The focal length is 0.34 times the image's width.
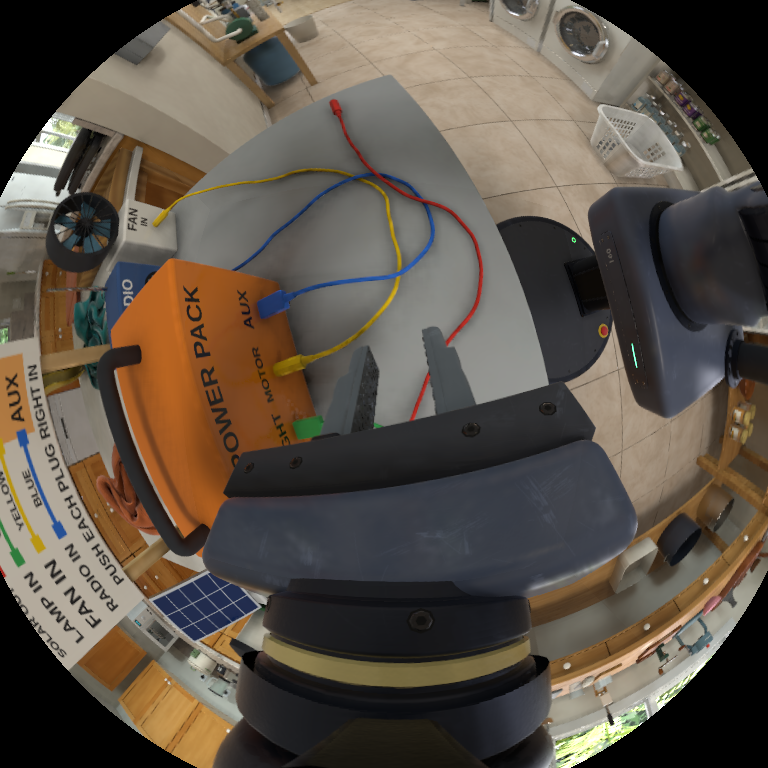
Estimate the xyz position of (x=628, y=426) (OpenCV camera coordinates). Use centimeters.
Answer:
(126.9, 22.1, 89.3)

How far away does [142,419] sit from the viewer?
0.502 feet

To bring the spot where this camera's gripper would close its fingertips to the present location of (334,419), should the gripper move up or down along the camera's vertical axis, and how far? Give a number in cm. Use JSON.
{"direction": "down", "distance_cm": 3.5}

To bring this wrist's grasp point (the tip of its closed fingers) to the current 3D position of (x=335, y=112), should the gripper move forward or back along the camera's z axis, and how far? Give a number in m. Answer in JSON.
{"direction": "forward", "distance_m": 0.039}

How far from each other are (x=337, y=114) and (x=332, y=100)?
0.04 meters

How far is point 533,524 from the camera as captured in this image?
0.04m

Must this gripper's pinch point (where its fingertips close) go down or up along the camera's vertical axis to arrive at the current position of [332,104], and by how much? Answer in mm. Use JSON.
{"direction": "up", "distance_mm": 346}

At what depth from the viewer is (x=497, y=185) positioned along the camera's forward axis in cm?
81.9

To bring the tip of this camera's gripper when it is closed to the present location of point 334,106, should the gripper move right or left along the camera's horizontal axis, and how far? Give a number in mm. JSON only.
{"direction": "left", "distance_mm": 74}

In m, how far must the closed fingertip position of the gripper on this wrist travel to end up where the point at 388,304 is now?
0.09

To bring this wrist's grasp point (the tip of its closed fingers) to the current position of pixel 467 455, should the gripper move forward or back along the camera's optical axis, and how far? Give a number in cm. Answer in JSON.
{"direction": "back", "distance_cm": 10.0}

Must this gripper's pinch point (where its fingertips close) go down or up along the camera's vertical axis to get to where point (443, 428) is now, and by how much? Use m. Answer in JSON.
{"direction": "down", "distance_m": 0.031}

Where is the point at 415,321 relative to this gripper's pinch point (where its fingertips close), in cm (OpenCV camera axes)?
(2.1, -4.1, 8.9)

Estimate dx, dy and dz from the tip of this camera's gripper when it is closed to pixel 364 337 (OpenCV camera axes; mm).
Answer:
(-29, -27, 102)

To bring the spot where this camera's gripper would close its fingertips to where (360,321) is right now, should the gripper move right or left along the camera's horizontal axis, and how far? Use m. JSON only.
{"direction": "left", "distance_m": 0.033}

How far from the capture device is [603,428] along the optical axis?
3.049 ft

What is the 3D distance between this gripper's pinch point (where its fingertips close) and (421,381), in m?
0.10

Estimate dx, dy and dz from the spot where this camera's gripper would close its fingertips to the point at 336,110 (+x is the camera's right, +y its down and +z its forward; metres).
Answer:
(-0.070, -0.331, 0.036)
